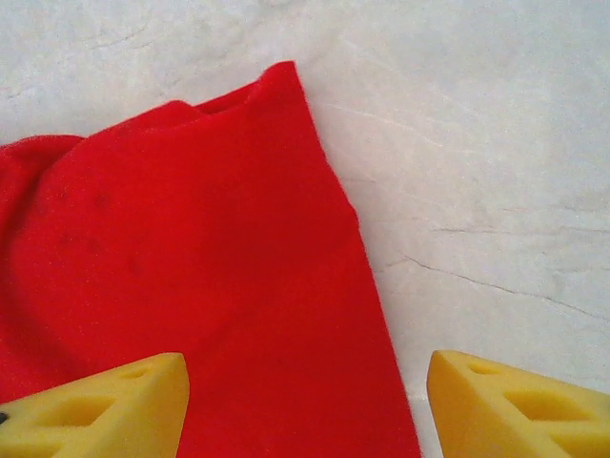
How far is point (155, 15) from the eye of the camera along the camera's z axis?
171mm

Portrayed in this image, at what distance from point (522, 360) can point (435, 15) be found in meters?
0.148

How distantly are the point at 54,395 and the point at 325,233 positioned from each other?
109 mm

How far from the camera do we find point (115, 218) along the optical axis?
0.163 meters

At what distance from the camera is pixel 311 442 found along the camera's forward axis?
163 mm

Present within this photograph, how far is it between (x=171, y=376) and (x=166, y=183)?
0.095 m

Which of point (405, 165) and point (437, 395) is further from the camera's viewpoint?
point (405, 165)

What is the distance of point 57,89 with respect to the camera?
0.600 ft

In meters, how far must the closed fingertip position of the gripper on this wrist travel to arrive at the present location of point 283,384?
0.079

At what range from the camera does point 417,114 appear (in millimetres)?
156

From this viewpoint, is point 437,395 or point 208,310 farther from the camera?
point 208,310

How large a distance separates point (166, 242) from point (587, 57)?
18.5 cm

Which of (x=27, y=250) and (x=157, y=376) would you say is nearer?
(x=157, y=376)

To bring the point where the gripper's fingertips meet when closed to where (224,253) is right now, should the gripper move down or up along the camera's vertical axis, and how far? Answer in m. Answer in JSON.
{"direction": "up", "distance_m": 0.025}

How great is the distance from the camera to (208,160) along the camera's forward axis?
0.156 metres

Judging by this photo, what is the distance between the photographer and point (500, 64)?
14.9cm

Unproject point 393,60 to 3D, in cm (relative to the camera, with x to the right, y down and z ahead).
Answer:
(3.9, -7.1, 15.6)

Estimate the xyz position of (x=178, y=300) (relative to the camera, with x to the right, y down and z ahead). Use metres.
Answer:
(-0.053, 0.030, 0.162)

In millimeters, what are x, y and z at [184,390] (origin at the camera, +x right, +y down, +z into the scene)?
(-29, 40, 94)

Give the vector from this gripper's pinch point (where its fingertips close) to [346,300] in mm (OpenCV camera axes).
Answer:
(18, -5, 67)

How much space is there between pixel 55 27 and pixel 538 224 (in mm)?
238

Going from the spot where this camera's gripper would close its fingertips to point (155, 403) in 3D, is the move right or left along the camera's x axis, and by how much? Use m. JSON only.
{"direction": "left", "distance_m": 0.031}

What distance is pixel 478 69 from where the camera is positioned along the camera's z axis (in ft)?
0.495

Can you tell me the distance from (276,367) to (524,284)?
0.111 meters

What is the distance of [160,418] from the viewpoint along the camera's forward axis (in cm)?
7.9

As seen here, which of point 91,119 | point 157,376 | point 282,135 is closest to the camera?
point 157,376

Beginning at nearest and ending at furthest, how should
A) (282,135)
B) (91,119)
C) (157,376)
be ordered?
(157,376) < (282,135) < (91,119)
